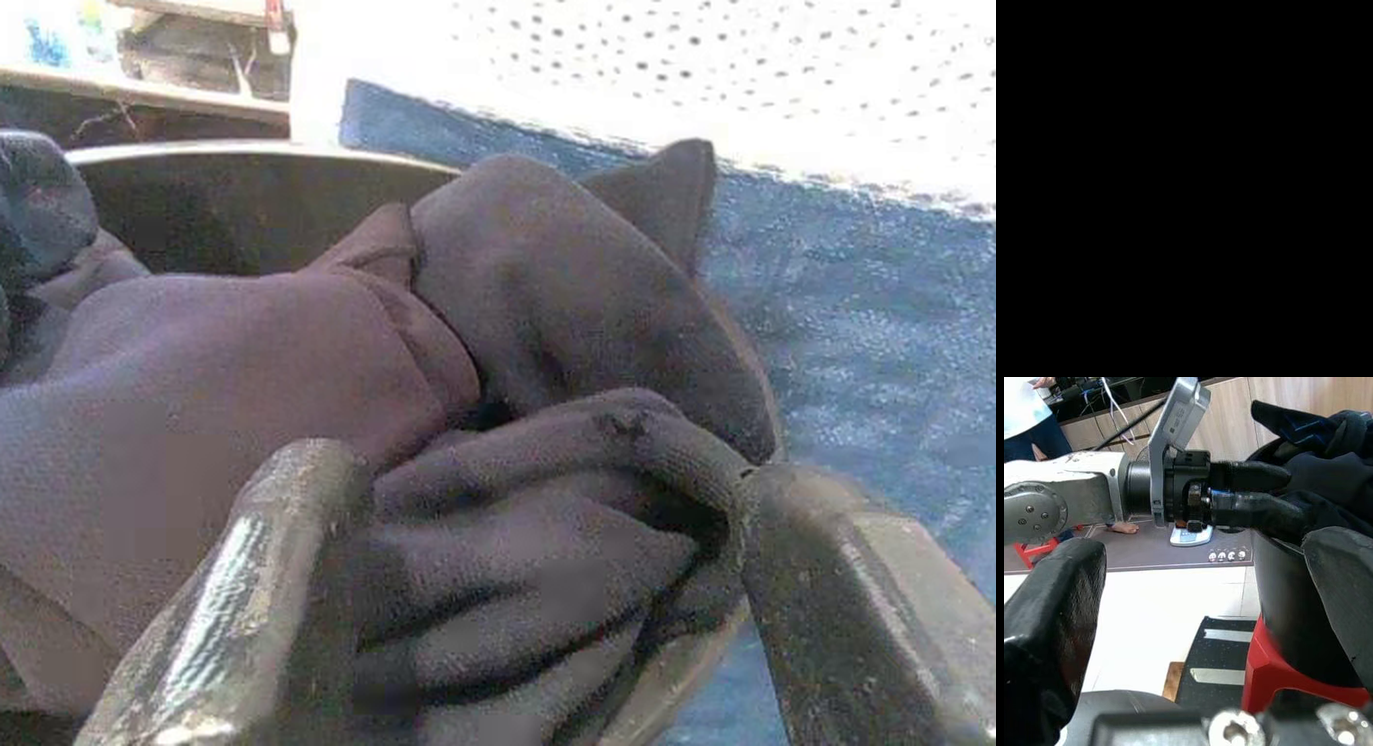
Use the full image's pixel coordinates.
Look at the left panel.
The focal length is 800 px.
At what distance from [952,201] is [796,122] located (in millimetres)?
59

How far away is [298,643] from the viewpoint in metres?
0.060

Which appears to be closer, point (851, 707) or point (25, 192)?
point (851, 707)

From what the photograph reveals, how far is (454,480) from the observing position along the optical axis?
115mm

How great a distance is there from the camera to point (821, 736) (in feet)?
0.233

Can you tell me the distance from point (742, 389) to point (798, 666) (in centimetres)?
10.4

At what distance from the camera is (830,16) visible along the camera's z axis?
22.8cm

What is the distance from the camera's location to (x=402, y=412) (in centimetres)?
16.8

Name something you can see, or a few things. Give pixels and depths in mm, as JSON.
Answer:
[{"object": "dark clothes", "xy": [520, 580], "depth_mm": 119}]

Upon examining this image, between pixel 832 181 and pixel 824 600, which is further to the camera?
pixel 832 181

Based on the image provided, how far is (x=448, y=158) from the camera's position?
296mm

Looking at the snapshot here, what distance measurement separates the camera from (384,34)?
27.1 cm

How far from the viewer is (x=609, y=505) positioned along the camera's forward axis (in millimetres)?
127

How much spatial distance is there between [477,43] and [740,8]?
0.269ft

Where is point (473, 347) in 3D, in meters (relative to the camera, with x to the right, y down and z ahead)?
(-0.006, -0.006, 0.192)

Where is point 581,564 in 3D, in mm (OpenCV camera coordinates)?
(13, 30, 123)

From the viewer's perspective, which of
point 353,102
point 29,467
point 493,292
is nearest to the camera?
point 29,467

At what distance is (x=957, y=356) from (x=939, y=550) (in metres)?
0.259
